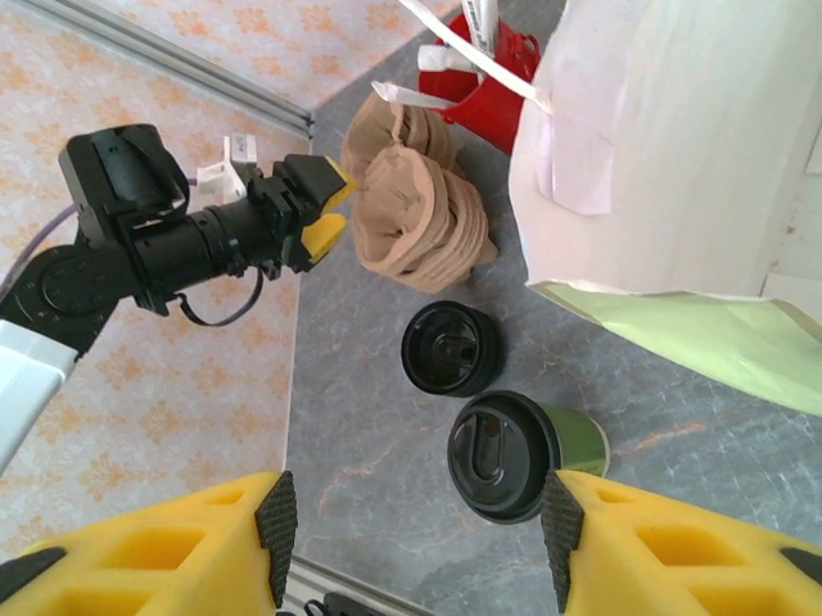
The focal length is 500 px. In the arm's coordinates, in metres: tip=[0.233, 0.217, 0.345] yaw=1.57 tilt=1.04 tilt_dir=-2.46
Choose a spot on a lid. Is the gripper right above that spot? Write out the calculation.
Lid: pixel (504, 445)
Going straight down, the gripper lands at: (811, 460)
Gap right in the picture ≈ -0.142 m
Gap up in the picture ≈ 0.010 m
Picture right, in the arm's axes = (cos(yaw), sin(yaw)) = (cos(1.57), sin(1.57)) = (0.001, 1.000)
Picture up, in the arm's axes = (-sin(yaw), cos(yaw)) = (-1.000, 0.001)
Move = gap right × picture right + gap up × picture up = -0.142 × (0.001, 1.000) + 0.010 × (-1.000, 0.001) = (-0.010, -0.142) m
Target = tip + move = (0.233, 0.217) + (-0.010, -0.142) = (0.223, 0.075) m
Distance to move = √((-0.010)² + (-0.142)²) = 0.142 m
Lined up (within 0.02 m)? 0.142 ≥ 0.02, so no
